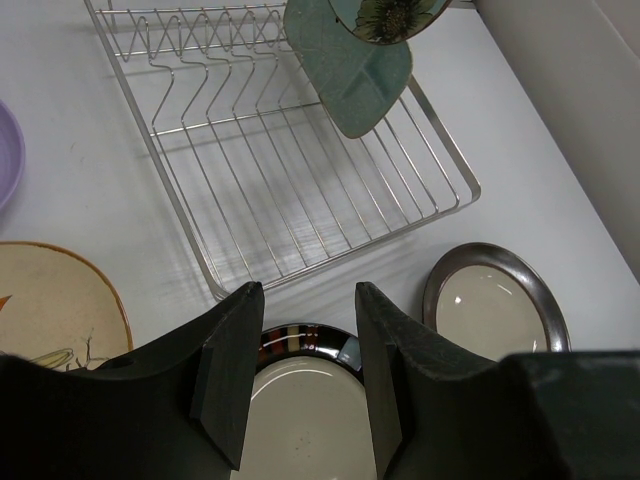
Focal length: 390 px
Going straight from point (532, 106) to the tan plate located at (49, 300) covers 31.5 inches.
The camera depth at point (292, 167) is 18.9 inches.
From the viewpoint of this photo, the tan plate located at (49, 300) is 13.1 inches away.
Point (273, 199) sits 17.9 inches from the camera.
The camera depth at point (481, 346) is 18.6 inches.
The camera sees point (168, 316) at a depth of 14.5 inches.
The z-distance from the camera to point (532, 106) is 28.5 inches.
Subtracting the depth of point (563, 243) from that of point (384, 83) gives -7.7 inches.
